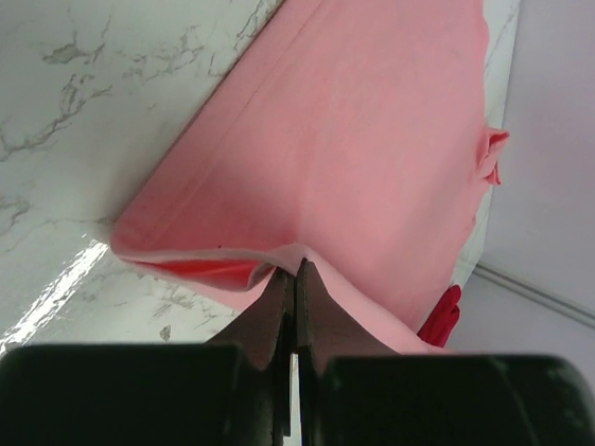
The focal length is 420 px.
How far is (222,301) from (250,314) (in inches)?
6.09

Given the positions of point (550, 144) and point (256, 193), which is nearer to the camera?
point (256, 193)

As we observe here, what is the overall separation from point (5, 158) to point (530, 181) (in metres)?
0.729

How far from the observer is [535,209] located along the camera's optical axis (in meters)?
0.724

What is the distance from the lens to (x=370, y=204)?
0.354 metres

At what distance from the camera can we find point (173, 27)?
6.05 inches

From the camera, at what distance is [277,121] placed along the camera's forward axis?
21.9 cm

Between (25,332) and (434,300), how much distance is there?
667 mm

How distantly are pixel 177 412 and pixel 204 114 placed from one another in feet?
0.543

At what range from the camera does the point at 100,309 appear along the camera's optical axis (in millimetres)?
179

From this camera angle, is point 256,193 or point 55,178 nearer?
point 55,178

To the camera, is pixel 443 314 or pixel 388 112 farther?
pixel 443 314

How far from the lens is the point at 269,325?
0.288ft

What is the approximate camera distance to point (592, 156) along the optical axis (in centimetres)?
56.4

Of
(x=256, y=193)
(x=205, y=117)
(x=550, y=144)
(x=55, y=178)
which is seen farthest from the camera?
(x=550, y=144)

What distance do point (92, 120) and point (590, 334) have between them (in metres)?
1.034

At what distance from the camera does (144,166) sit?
169 mm

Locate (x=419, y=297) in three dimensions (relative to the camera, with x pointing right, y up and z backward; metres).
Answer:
(0.184, -0.112, -0.627)

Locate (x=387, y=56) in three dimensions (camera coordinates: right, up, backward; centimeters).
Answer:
(6.1, 11.4, -28.1)

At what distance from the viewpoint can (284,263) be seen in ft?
0.446

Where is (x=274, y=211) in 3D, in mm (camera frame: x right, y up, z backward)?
(-14, 7, -250)

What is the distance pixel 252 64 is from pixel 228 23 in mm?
23

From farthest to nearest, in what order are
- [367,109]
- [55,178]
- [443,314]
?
[443,314]
[367,109]
[55,178]
